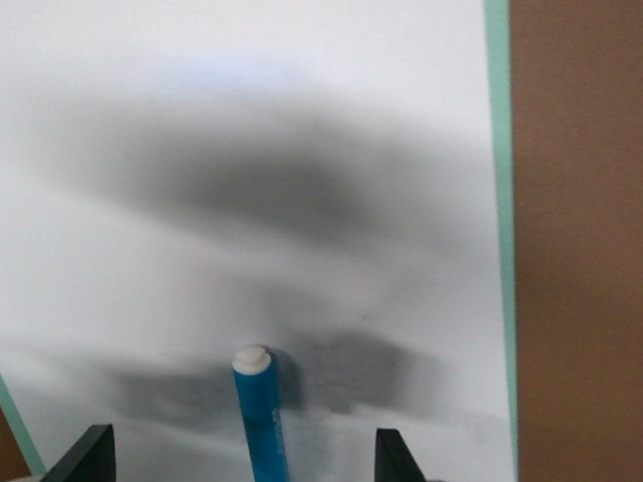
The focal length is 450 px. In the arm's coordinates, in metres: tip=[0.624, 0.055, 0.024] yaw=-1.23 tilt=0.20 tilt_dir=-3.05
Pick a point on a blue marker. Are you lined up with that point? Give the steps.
Blue marker: at (254, 366)
Spot straight below the gripper: (252, 418)
Offset right in the image ≈ 0.001 m
Offset up in the image ≈ 0.021 m
Image right, in the arm's axes = (cos(yaw), sin(yaw)) = (cos(-1.23), sin(-1.23)) = (0.334, -0.942)
Image up, in the arm's axes = (-sin(yaw), cos(yaw)) = (0.942, 0.334)
Move = offset right · image right + offset up · image up = 0.001 · (0.334, -0.942) + 0.021 · (0.942, 0.334) = (0.020, 0.006) m
Goal = tip + move = (0.624, 0.055) + (0.020, 0.006) = (0.644, 0.061) m
Distance to move = √(0.020² + 0.006²) = 0.021 m
Lined up (within 0.02 m)? 0.021 ≥ 0.02, so no
